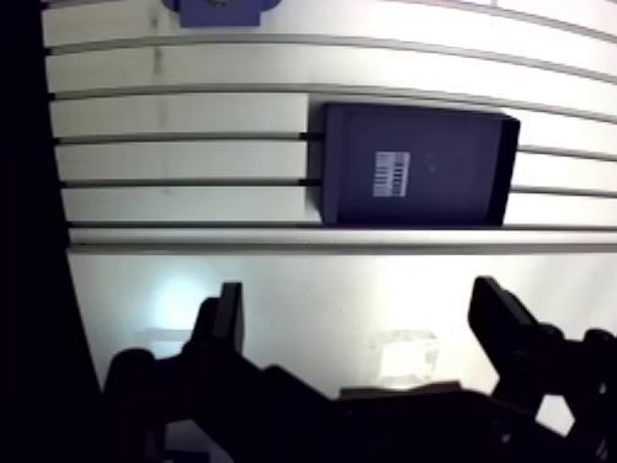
viewer distance to the point at (475, 347): 24 inches
the point at (478, 177) depth estimate: 20 inches
depth of the point at (171, 285): 21 inches
the point at (416, 30) depth (from camera): 17 inches
the point at (234, 346) or the point at (118, 281) nearer camera: The point at (234, 346)
the point at (314, 278) distance from lens: 21 inches
the point at (478, 177) to the point at (416, 30) straight line: 7 inches
